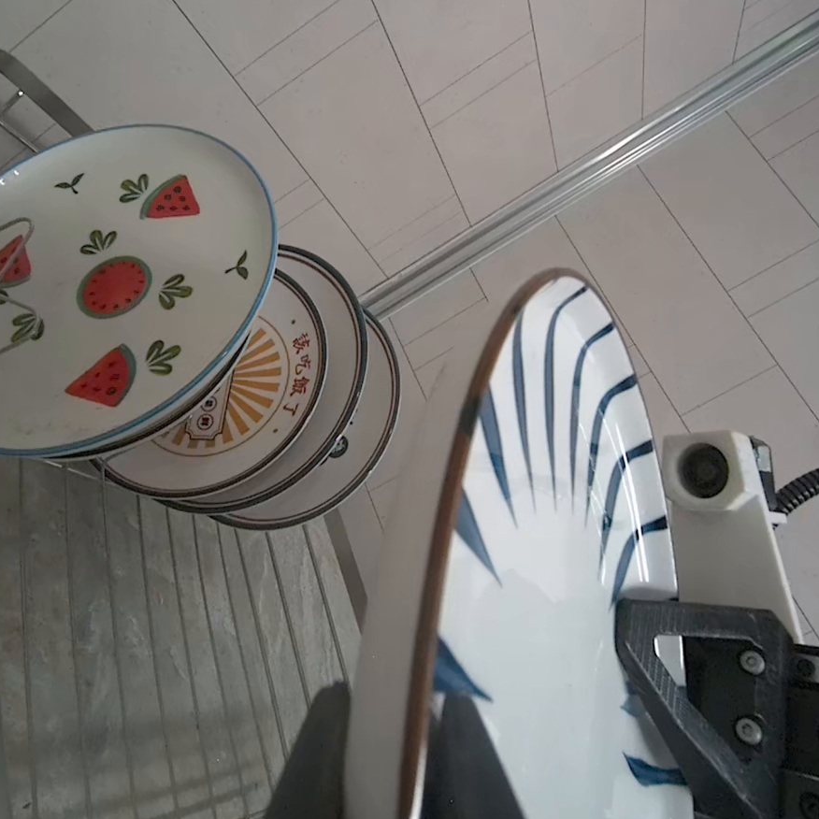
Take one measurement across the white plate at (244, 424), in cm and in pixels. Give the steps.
Actual size: about 15.4 cm
Edge pixels: (157, 495), (318, 318)
Size in pixels = sqrt((318 - 157)^2 + (495 - 318)^2) = 239 px
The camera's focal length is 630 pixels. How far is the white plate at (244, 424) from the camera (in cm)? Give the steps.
Depth = focal length * actual size / size in pixels = 630 * 15.4 / 239 = 40.6 cm
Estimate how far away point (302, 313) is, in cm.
45.9
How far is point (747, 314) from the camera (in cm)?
75.5
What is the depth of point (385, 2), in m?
0.54
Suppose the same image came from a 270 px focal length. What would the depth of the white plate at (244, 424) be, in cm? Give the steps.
Depth = focal length * actual size / size in pixels = 270 * 15.4 / 239 = 17.4 cm
